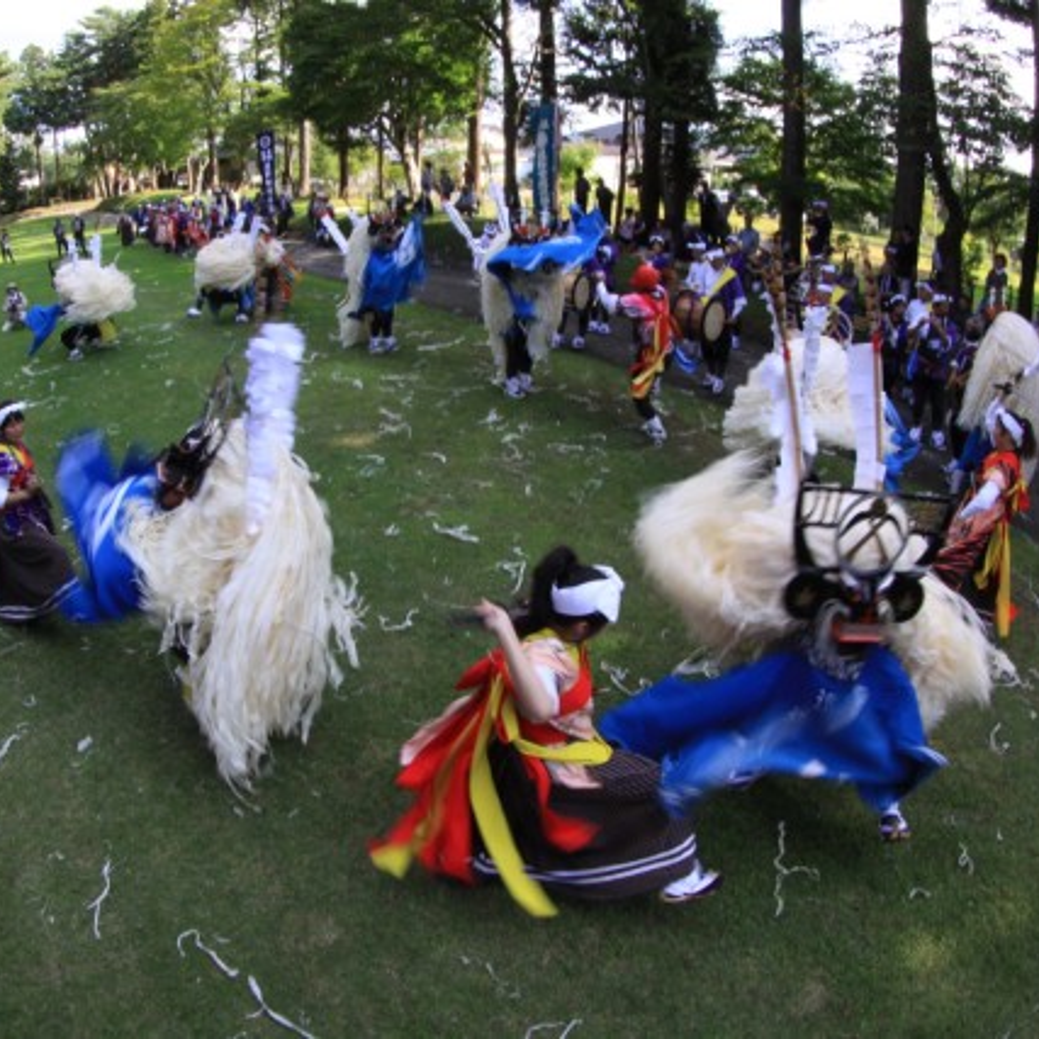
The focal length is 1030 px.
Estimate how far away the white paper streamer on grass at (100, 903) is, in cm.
473.0
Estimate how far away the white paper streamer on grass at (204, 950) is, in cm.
445.9
